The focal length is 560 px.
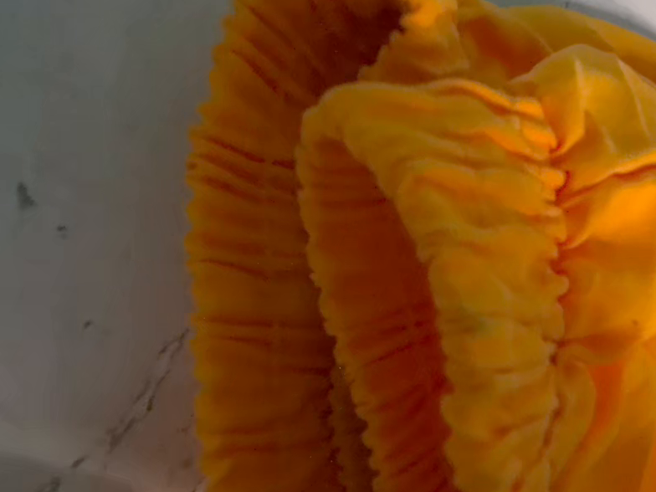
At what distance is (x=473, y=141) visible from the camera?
3.36 inches

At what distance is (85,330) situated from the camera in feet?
0.342

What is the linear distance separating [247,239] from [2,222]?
0.034 m

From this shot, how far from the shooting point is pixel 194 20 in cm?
10.9

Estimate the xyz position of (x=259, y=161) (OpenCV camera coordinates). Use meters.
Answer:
(-0.010, -0.013, 0.102)

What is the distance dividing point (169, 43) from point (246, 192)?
27 mm

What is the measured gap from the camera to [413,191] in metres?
0.078

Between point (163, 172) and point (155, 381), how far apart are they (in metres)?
0.035

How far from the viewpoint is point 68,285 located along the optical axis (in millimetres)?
102

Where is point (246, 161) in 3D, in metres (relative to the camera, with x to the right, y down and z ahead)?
(-0.012, -0.013, 0.102)

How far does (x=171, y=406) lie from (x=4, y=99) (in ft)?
0.176

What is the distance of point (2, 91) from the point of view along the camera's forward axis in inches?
3.75

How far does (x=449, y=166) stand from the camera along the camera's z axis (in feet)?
0.263

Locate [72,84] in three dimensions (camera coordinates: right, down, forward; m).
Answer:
(-0.037, -0.023, 0.100)

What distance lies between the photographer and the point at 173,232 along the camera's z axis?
0.111m

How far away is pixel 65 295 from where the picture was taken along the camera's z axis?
0.335ft
